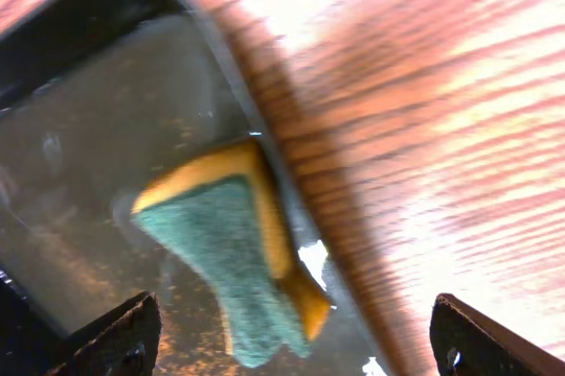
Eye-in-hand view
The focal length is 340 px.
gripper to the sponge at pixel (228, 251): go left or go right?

Left.

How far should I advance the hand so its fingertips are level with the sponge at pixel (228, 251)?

Roughly 1.4 in.

